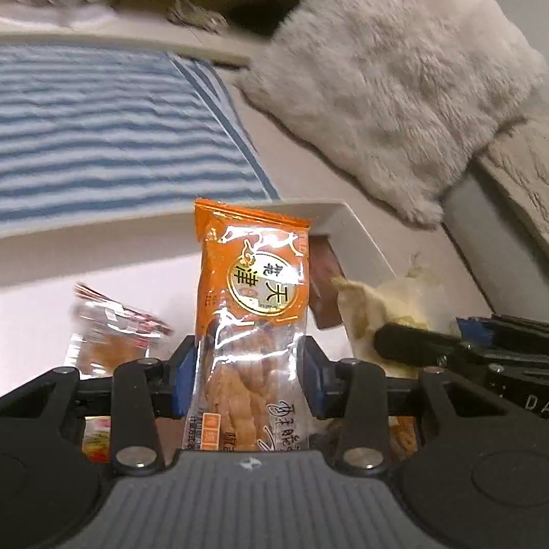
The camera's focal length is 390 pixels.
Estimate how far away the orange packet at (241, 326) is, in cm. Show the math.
True size ≈ 4.3 cm
Opposite edges: (195, 324), (305, 329)
Size in pixels = √((305 − 195)² + (329 − 324)²) = 110 px
Distance = focal length × true size ÷ size in pixels = 390 × 4.3 ÷ 110 = 15.2 cm
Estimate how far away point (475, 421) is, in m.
0.063
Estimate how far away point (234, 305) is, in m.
0.150
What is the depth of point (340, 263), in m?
0.379
